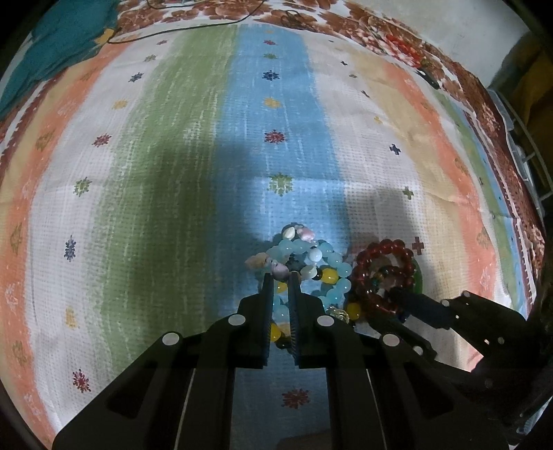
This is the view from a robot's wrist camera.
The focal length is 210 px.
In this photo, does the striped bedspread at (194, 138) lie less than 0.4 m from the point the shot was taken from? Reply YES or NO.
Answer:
YES.
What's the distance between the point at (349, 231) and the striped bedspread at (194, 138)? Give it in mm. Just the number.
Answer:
163
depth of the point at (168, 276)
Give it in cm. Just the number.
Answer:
13.4
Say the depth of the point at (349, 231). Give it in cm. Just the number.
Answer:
17.5
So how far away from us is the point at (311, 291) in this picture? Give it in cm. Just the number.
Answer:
15.4
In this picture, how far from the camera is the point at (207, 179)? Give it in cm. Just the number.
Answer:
16.4
